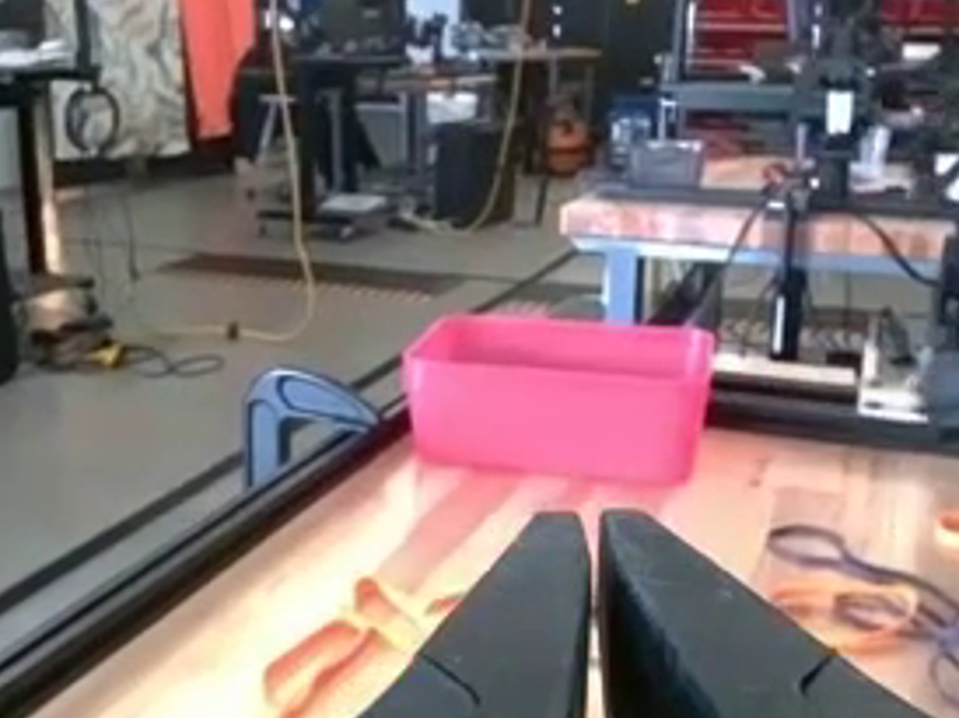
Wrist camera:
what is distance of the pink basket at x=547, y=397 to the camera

0.663 m

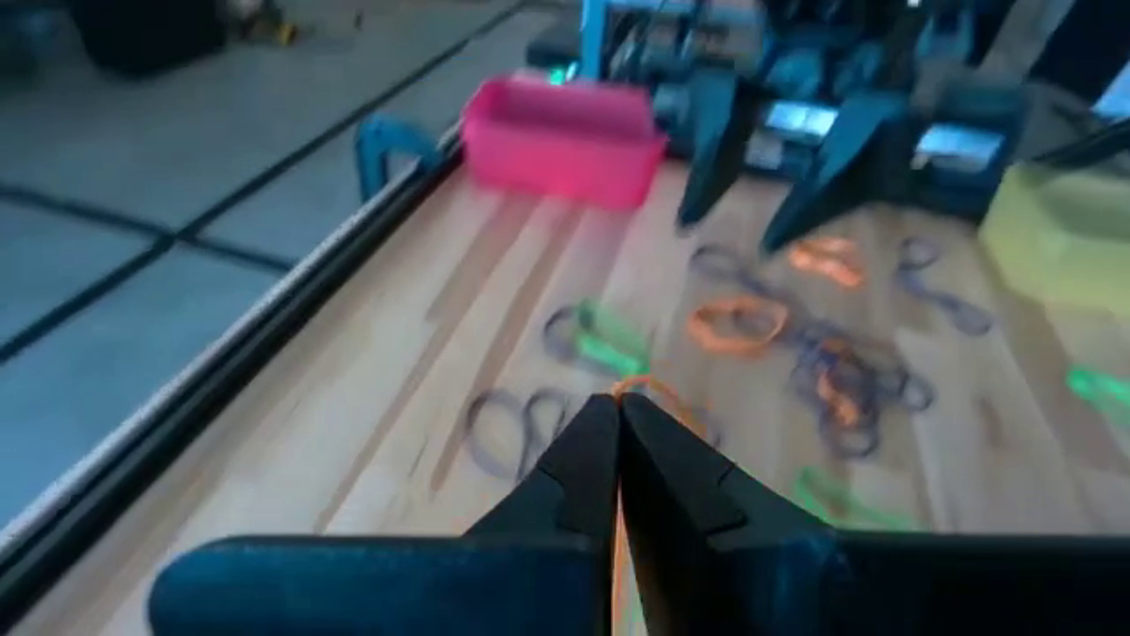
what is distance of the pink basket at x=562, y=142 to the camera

0.496 m

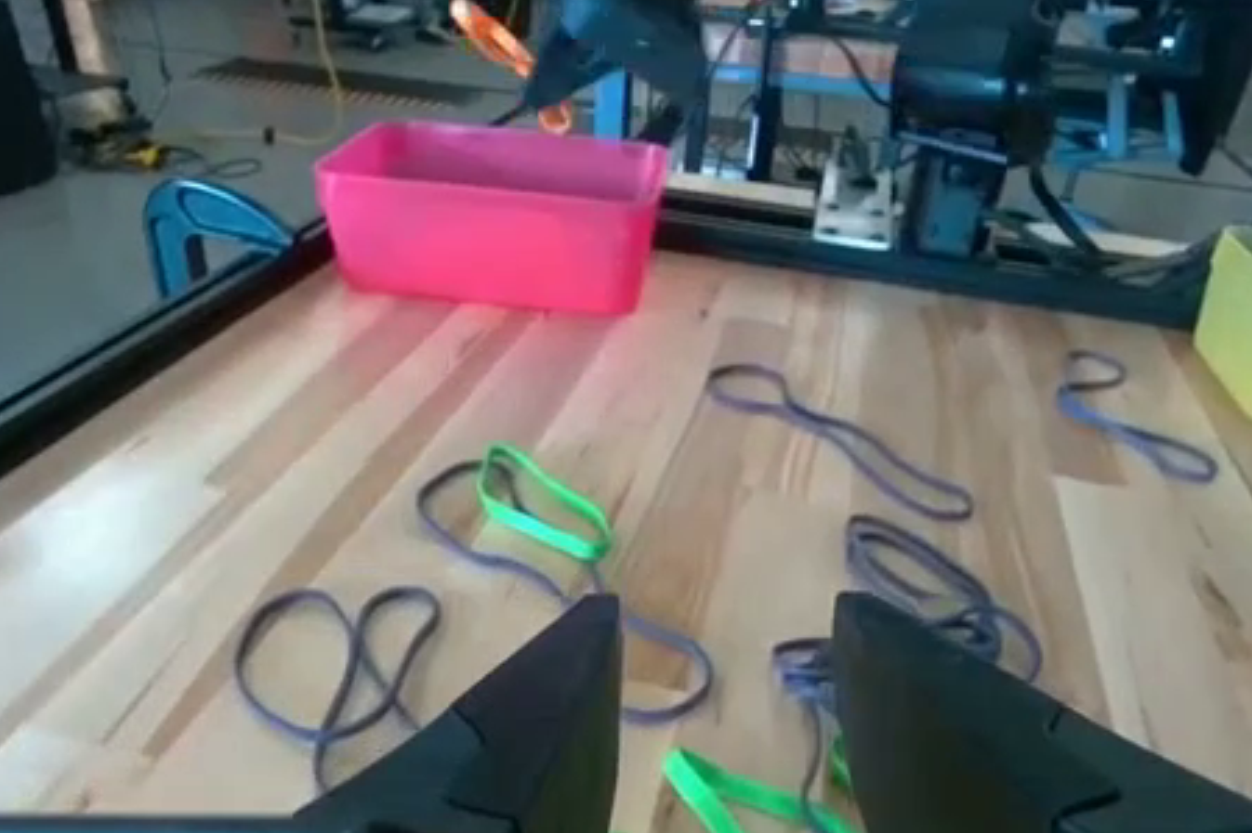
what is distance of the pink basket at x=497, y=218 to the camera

0.470 m

